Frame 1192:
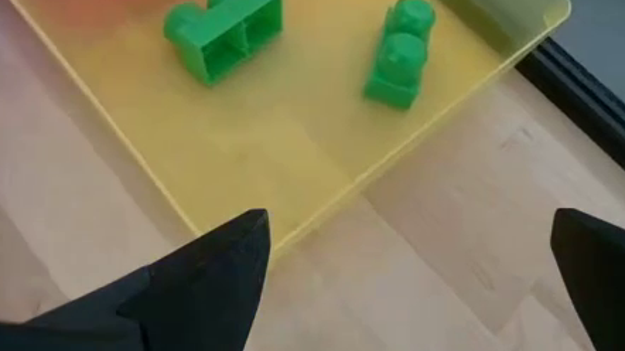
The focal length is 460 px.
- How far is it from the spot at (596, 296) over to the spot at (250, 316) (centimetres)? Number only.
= 6.9
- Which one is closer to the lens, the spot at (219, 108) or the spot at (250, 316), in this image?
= spot at (250, 316)
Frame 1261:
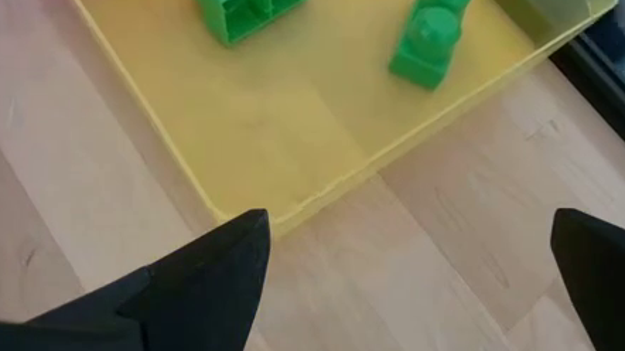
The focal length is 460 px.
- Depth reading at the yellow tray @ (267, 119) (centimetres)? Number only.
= 24.3
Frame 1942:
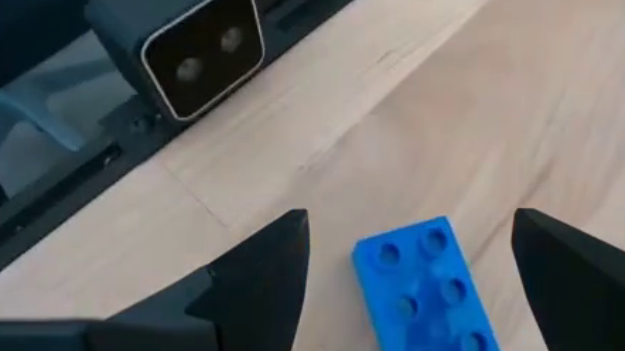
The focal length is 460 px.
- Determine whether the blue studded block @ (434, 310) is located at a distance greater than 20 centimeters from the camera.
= no
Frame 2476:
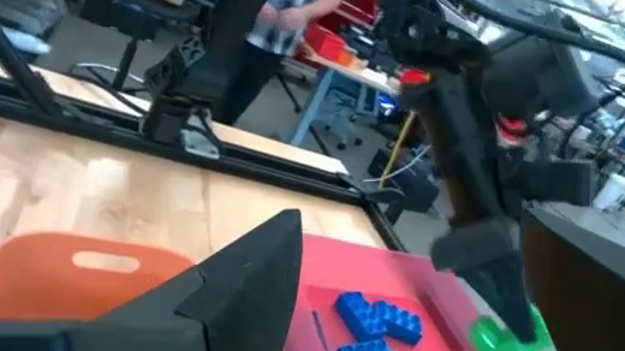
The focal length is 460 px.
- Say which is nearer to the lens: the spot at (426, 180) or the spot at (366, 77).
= spot at (366, 77)
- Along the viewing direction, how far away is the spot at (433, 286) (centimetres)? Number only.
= 62.2
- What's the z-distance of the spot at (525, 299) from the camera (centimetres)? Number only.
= 31.6
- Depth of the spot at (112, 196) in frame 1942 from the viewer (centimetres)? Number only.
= 16.9
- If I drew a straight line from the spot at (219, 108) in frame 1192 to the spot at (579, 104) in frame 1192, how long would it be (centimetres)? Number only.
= 23.3
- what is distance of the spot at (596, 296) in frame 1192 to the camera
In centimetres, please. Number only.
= 8.5
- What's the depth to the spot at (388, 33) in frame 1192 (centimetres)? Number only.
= 27.7
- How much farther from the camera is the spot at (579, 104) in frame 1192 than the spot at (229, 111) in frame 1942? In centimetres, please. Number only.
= 10.5
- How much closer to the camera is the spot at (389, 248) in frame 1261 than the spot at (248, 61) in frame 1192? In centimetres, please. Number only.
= 5.4
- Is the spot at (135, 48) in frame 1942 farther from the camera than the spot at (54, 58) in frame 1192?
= no
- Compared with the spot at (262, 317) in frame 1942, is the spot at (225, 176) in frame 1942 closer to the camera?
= no
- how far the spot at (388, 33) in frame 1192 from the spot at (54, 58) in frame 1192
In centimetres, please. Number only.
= 19.1
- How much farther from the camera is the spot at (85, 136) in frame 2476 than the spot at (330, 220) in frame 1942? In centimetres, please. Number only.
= 46.6
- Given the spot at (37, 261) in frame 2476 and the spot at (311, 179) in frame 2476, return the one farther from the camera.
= spot at (311, 179) in frame 2476
